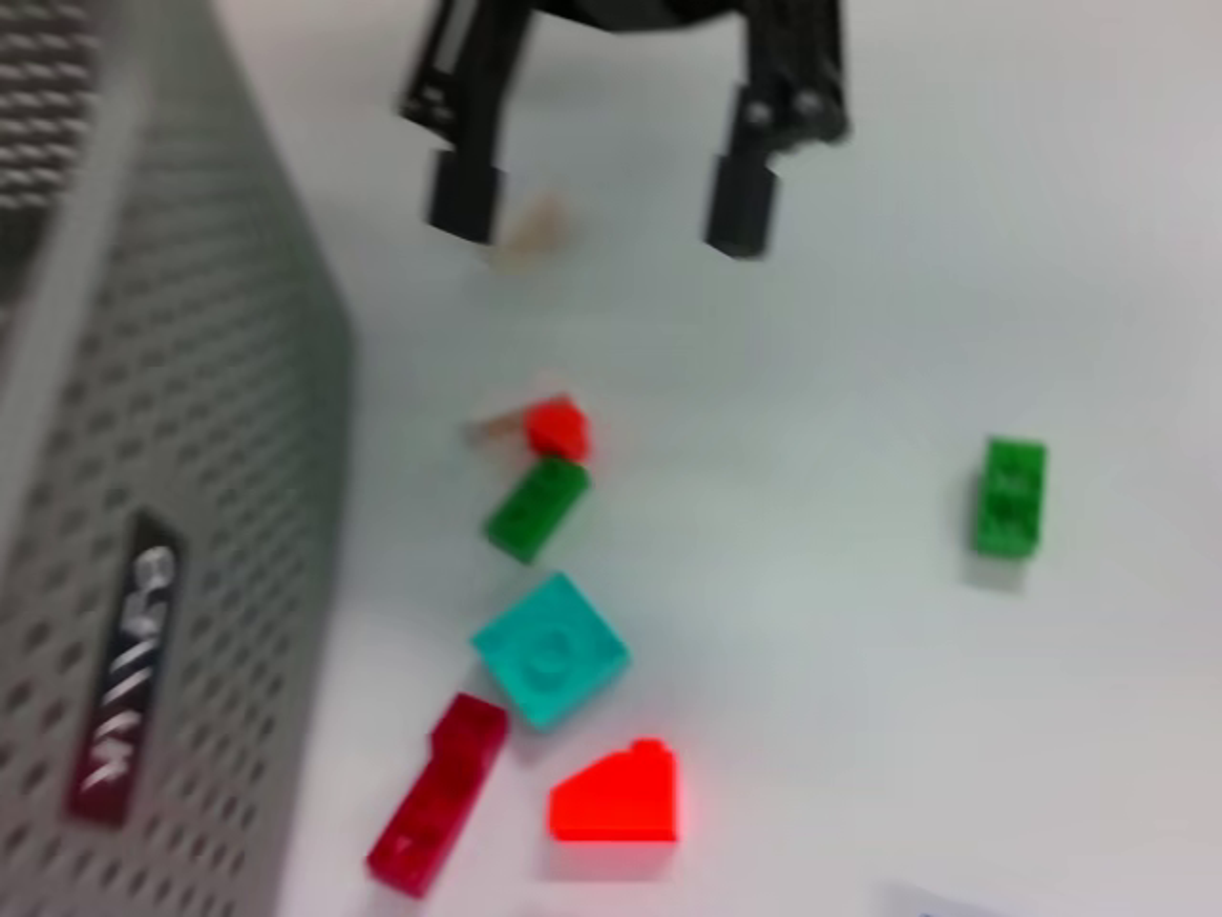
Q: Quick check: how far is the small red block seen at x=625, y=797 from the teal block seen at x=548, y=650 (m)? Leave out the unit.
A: 0.044
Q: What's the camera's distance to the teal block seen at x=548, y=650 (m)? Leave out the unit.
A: 0.308
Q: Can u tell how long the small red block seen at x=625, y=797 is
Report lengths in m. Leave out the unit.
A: 0.030
